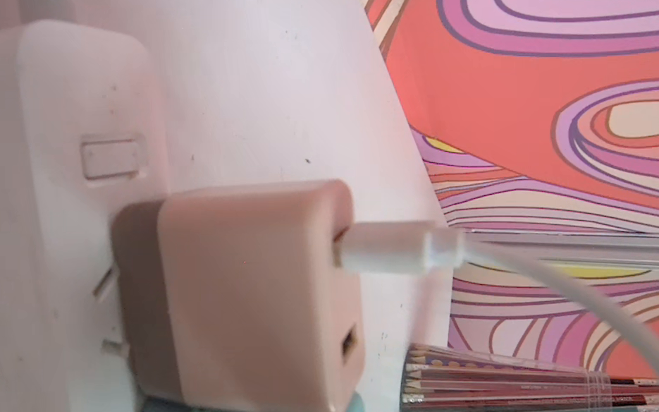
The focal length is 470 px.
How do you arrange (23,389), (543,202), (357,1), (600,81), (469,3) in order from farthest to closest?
(543,202) > (600,81) > (469,3) > (357,1) > (23,389)

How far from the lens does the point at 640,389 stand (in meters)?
0.40

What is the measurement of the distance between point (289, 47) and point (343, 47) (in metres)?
0.07

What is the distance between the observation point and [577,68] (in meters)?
0.45

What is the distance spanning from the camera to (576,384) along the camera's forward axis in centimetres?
41.2

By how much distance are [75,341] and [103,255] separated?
0.02 metres

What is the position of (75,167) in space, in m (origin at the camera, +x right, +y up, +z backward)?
(-0.050, 0.007, -0.085)

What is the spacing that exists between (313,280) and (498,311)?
713mm

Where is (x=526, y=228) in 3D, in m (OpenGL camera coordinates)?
(0.262, -0.034, -0.735)

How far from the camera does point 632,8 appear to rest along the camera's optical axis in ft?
1.27

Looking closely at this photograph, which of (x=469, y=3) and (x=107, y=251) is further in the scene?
(x=469, y=3)

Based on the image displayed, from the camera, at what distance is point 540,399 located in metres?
0.41

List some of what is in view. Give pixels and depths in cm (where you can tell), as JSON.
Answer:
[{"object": "pink charger", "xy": [241, 295]}, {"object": "white power strip", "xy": [22, 158], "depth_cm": 7.7}]

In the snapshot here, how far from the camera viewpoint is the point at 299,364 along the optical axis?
0.283 ft

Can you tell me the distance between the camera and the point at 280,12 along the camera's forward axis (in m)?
0.22

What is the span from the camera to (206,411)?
0.305ft

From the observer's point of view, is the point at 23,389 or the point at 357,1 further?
the point at 357,1
